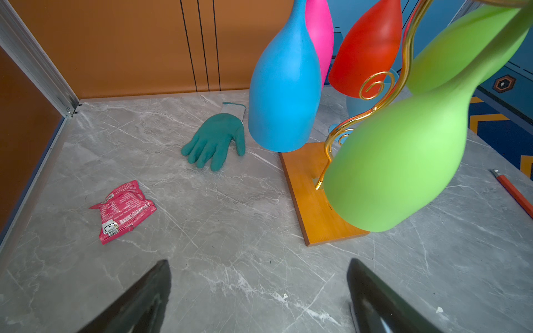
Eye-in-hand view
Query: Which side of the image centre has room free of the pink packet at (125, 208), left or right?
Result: right
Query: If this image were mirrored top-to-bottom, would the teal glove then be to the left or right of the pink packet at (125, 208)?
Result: right
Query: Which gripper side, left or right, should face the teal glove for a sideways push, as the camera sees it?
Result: left
